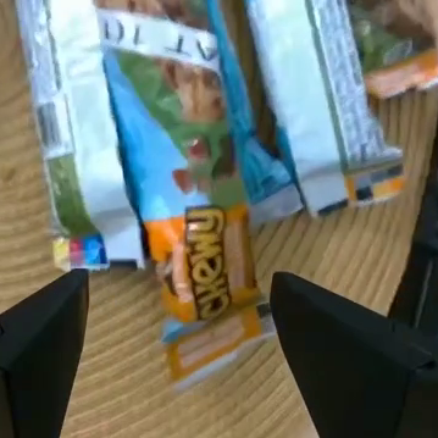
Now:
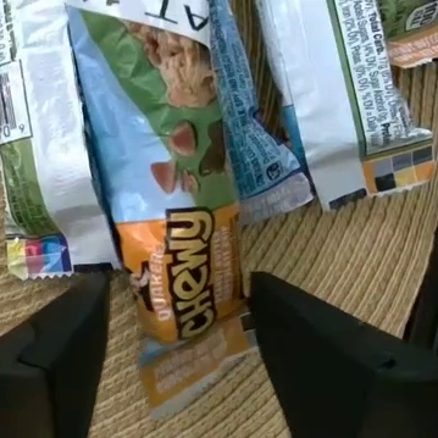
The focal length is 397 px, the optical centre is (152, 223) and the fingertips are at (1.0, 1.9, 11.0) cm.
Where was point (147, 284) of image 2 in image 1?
[170, 272]
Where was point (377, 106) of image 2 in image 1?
[356, 130]
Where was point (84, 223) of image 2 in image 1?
[118, 224]
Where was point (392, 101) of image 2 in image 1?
[368, 126]
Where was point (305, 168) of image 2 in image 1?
[296, 181]
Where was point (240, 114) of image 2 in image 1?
[241, 134]
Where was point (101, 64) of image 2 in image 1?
[131, 91]
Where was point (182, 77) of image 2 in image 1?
[196, 99]
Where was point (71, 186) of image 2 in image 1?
[107, 192]
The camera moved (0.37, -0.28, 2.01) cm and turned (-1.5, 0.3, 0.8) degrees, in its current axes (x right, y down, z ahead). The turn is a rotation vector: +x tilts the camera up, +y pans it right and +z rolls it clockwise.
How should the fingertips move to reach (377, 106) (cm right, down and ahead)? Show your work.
Match in image 1: (356, 130)
Lens distortion: small
Without the rotation = (356, 130) rotated by (1.5, -0.3, -0.8) degrees = (353, 116)
Shift in x = 353 - 377 = -24 px
Pixels from centre = 353 - 152 = 201 px
Depth = (focal length × move right - pixels from centre × move ahead) / shift = (397 × 0.37 - 201 × 2.01) / (-24) = (146.89 - 404.01) / (-24) = -257.12 / (-24) = 10.7 cm
Right of the camera = (x - centre x) × depth / focal length = (377 - 152) × 10.7 / 397 = 6.1 cm
Down from the camera = (y - centre y) × depth / focal length = (106 - 223) × 10.7 / 397 = -3.2 cm
From the fingertips = (right, down, depth) - fingertips = (6.1, -3.2, 10.7) - (1.0, 1.9, 11.0) = (5.1, -5.1, -0.3) cm
Would closing now pinch that exact spot? no
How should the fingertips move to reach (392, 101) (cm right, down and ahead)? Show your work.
Match in image 1: (368, 126)
Lens distortion: small
Without the rotation = (368, 126) rotated by (1.5, -0.3, -0.8) degrees = (365, 112)
Shift in x = 365 - 392 = -27 px
Pixels from centre = 365 - 152 = 213 px
Depth = (focal length × move right - pixels from centre × move ahead) / shift = (397 × 0.37 - 213 × 2.01) / (-27) = (146.89 - 428.13) / (-27) = -281.24 / (-27) = 10.4 cm
Right of the camera = (x - centre x) × depth / focal length = (392 - 152) × 10.4 / 397 = 6.3 cm
Down from the camera = (y - centre y) × depth / focal length = (101 - 223) × 10.4 / 397 = -3.2 cm
From the fingertips = (right, down, depth) - fingertips = (6.3, -3.2, 10.4) - (1.0, 1.9, 11.0) = (5.3, -5.1, -0.6) cm
Would closing now pinch that exact spot? no
